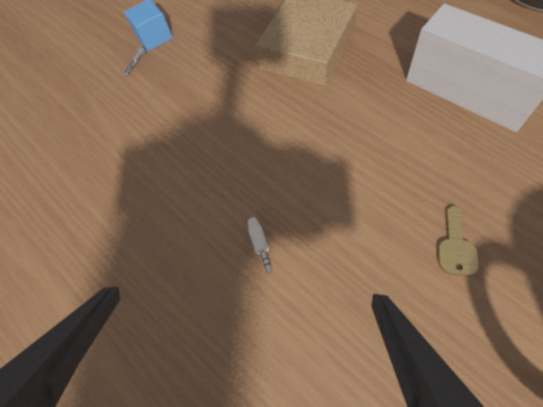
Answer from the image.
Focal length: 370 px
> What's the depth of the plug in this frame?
around 22.4 centimetres
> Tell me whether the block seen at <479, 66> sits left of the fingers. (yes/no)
no
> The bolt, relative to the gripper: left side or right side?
left
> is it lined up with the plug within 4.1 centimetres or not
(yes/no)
yes
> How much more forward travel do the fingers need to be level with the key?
around 8.3 centimetres
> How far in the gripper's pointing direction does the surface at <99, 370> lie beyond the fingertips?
around 4.8 centimetres
